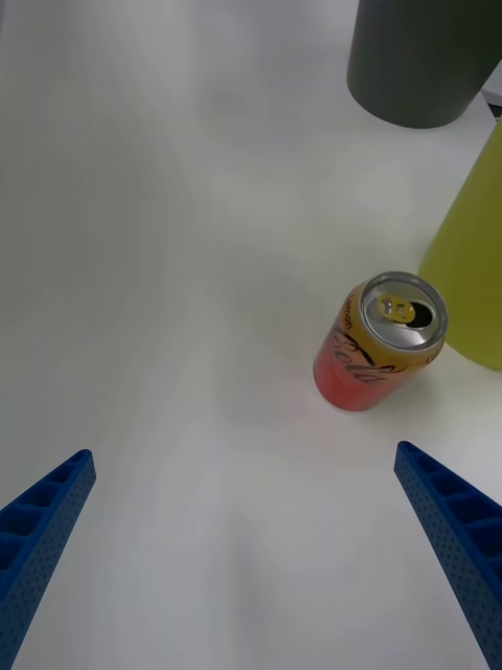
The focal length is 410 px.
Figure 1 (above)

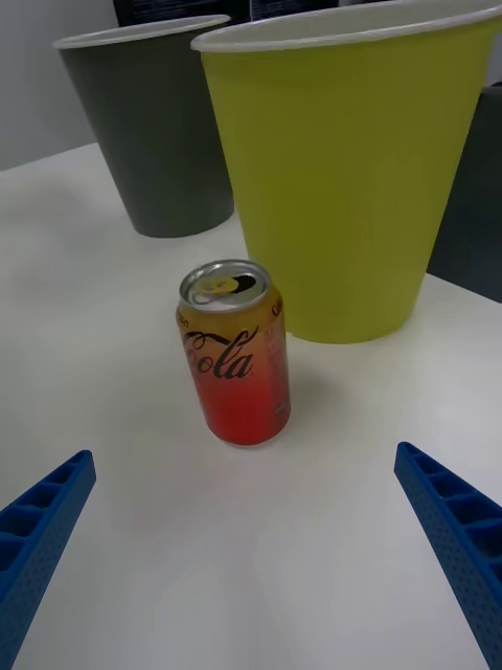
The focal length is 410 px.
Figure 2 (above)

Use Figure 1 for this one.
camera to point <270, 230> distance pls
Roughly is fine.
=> 430 mm
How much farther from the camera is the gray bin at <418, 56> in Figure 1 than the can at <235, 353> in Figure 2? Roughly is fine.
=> 182 mm
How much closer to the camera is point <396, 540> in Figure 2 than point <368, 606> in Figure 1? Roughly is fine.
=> 47 mm
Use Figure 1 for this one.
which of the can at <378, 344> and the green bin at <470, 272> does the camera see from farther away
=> the green bin
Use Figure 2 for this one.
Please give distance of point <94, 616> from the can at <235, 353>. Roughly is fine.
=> 168 mm
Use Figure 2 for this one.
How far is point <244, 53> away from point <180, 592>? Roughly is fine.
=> 317 mm
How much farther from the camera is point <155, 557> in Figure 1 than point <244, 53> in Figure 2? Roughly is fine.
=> 57 mm
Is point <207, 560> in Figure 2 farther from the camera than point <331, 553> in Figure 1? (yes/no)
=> no
